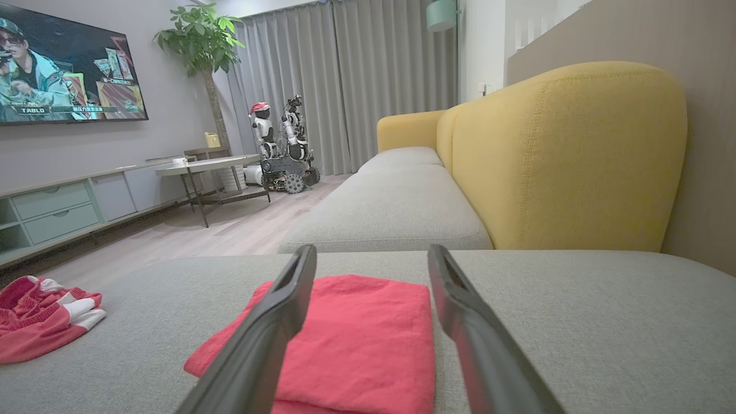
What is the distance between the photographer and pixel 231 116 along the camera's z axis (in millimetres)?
3804

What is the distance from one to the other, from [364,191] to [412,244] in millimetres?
422

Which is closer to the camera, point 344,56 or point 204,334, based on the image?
point 204,334

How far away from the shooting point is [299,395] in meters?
0.225

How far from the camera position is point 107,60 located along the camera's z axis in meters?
2.160

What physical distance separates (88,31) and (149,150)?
3.183ft

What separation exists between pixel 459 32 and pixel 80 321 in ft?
12.776

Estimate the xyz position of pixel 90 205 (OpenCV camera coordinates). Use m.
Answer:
(-1.857, -0.163, 1.830)

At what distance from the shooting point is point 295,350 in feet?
0.849

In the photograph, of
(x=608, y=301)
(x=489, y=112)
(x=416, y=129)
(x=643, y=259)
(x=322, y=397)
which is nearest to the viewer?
(x=322, y=397)

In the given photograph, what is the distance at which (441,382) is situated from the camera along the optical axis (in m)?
0.247

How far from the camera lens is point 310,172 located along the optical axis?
10.743 feet

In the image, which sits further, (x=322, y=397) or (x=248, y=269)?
(x=248, y=269)

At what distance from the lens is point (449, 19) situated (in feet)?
8.994

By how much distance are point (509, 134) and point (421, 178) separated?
1.967ft

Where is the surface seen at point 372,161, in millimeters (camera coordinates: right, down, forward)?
(33, -517, 2136)

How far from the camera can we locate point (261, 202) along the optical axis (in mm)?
2780

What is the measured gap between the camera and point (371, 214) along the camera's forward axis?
2.609 feet

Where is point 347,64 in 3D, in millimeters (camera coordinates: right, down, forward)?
(-267, -2060, 3499)

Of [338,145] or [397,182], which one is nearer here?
[397,182]

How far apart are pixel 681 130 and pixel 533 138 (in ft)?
0.806

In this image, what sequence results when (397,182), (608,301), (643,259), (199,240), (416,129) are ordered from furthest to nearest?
1. (416,129)
2. (199,240)
3. (397,182)
4. (643,259)
5. (608,301)

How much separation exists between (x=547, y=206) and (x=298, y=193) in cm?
270.0
